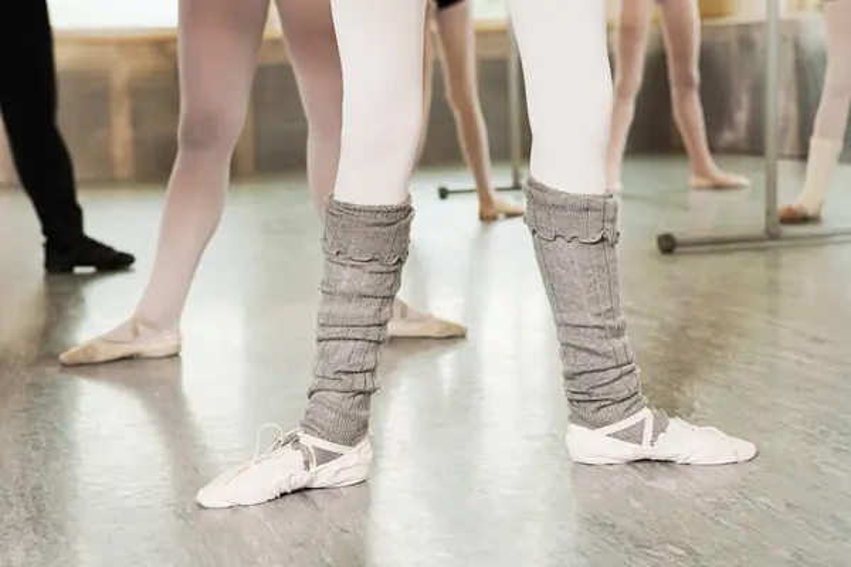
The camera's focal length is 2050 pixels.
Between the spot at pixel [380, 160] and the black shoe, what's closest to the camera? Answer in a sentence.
That would be the spot at pixel [380, 160].

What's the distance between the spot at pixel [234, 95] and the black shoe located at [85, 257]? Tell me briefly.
Roughly 1.43 meters in a straight line.

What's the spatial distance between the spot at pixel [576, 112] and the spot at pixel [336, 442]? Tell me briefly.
approx 0.59 meters

